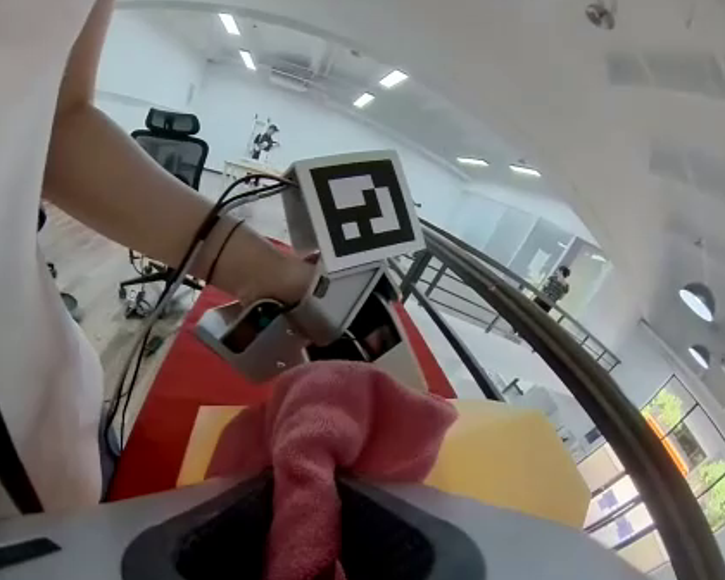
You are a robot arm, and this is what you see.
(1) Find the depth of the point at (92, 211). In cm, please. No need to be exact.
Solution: 13 centimetres.
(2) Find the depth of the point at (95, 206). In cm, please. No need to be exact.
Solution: 13 centimetres.
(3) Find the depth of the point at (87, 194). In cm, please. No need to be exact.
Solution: 12 centimetres.
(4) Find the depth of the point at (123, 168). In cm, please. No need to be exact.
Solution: 13 centimetres.
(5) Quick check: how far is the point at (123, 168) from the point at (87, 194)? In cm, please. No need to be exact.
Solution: 3 centimetres.
